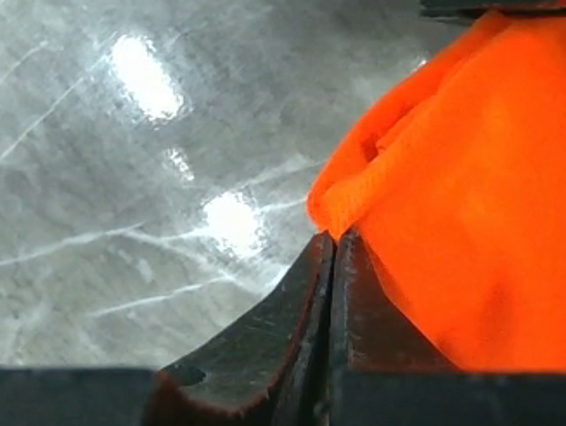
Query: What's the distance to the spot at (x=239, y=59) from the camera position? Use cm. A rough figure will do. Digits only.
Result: 26
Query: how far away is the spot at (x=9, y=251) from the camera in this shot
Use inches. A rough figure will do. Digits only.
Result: 11
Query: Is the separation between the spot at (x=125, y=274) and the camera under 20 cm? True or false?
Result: False.
